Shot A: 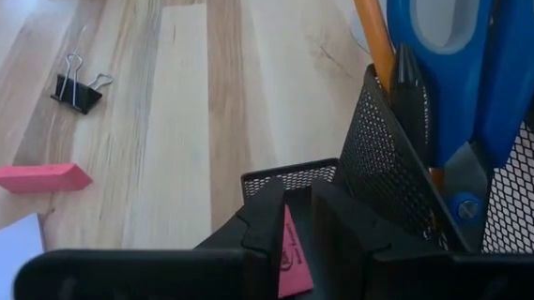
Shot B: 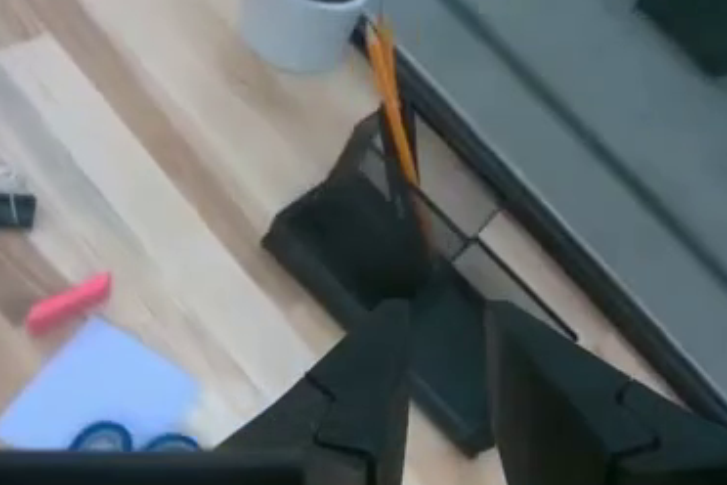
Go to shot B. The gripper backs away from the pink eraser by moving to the right.
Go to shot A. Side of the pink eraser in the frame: left.
